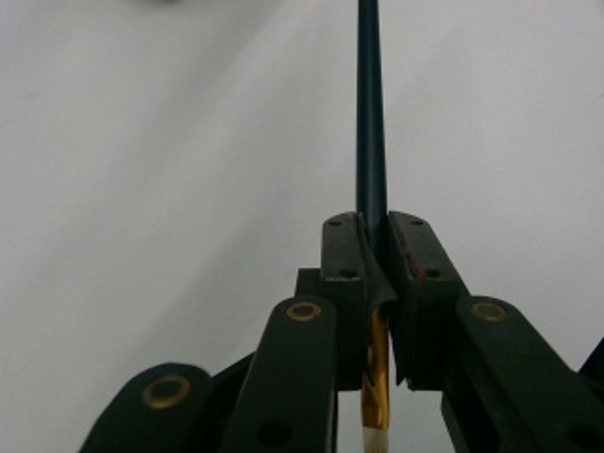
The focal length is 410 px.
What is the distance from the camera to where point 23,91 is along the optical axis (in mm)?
207

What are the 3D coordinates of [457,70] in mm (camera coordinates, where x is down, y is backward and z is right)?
(-75, -191, 75)

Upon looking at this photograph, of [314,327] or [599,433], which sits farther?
[314,327]

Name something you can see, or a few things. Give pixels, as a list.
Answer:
- thin dark brush handle (370,121)

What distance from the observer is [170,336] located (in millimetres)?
196

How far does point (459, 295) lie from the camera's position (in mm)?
75

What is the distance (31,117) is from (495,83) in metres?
0.22

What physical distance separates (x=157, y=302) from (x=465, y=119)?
16.9cm

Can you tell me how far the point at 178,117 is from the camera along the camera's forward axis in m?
0.20

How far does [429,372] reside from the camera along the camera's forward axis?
3.05 inches

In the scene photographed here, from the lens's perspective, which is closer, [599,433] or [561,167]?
[599,433]

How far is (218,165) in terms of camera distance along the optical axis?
198mm

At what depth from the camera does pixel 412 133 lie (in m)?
0.19

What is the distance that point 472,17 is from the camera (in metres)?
0.19

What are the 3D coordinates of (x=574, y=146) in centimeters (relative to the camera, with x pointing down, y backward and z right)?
(-3.8, -18.5, 13.0)

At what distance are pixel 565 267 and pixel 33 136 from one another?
0.26 meters

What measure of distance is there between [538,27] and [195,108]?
17.0cm

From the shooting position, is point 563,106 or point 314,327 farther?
point 563,106
